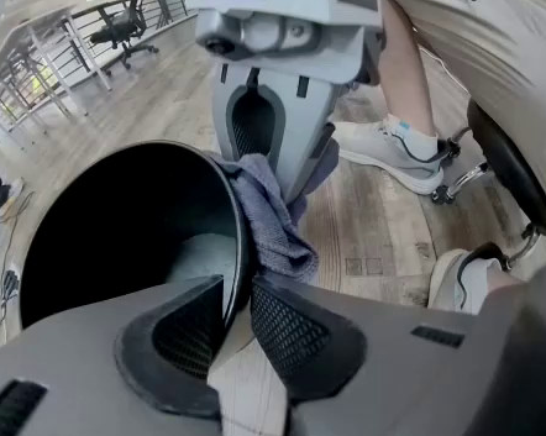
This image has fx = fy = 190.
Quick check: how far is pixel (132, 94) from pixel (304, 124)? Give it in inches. Somewhere around 50.2 in.
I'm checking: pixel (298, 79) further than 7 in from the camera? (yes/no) no
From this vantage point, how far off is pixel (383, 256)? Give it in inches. I'd say 13.1 in.
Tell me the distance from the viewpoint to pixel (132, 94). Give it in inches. I'd estimate 30.0 in.
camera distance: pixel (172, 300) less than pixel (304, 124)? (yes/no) yes
